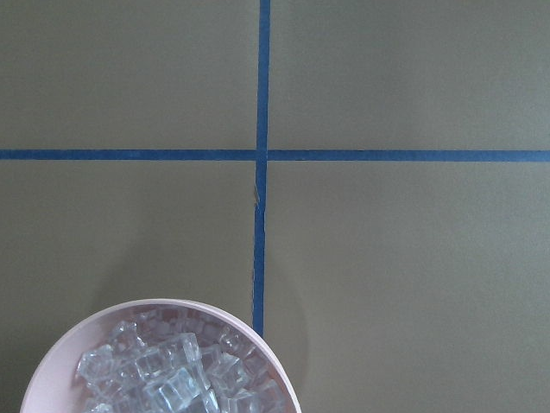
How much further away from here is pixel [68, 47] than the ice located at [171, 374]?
0.08 m
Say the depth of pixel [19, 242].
0.39 m
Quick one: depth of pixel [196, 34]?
0.38 m
